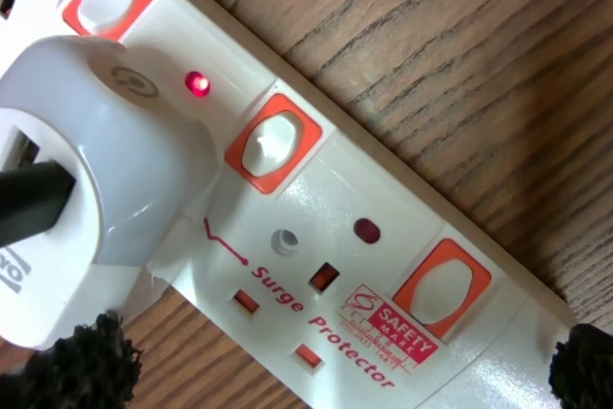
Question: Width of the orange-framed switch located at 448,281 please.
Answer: about 20 mm

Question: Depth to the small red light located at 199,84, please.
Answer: about 107 mm

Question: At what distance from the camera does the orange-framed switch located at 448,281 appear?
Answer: about 106 mm

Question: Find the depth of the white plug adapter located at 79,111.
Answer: about 78 mm

